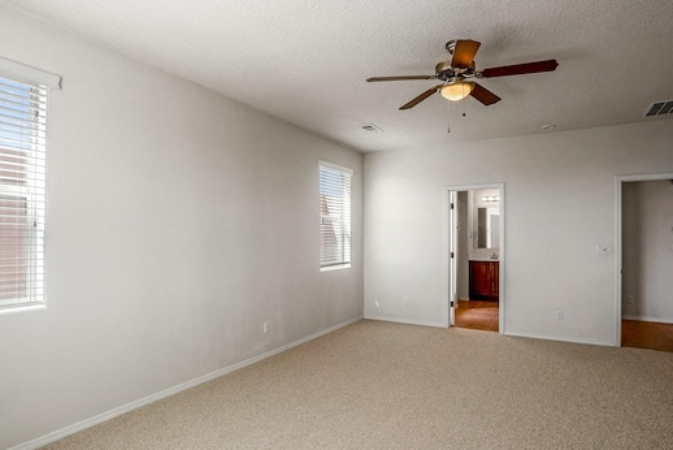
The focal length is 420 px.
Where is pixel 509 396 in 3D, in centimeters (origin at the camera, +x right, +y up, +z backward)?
(144, -143, -349)

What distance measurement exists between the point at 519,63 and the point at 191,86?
2.74 m

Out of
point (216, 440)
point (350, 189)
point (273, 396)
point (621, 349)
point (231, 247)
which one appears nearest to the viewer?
point (216, 440)

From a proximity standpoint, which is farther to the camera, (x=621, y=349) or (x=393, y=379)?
(x=621, y=349)

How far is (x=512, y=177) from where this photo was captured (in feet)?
19.1

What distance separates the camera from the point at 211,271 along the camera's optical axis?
3.90 meters

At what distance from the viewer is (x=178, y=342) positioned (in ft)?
11.6

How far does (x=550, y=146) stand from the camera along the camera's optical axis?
18.4 feet

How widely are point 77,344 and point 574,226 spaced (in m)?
5.53

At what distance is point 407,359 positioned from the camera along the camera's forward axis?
4.53m

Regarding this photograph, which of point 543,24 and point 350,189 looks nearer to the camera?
point 543,24

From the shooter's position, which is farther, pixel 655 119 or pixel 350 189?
pixel 350 189

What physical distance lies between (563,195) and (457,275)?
3449 millimetres

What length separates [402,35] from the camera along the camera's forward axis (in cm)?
295

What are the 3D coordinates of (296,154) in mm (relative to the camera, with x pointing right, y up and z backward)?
(-493, 865, -5219)

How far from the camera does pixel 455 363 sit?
173 inches

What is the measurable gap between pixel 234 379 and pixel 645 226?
655 centimetres

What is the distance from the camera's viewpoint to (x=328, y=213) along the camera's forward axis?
5.92 meters

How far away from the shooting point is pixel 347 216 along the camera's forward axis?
640cm

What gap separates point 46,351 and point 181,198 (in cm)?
154

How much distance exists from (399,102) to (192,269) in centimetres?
258

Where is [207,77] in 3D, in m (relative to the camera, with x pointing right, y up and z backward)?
(-1.11, 1.26, -3.65)

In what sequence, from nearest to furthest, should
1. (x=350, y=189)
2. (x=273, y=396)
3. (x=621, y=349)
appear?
(x=273, y=396)
(x=621, y=349)
(x=350, y=189)
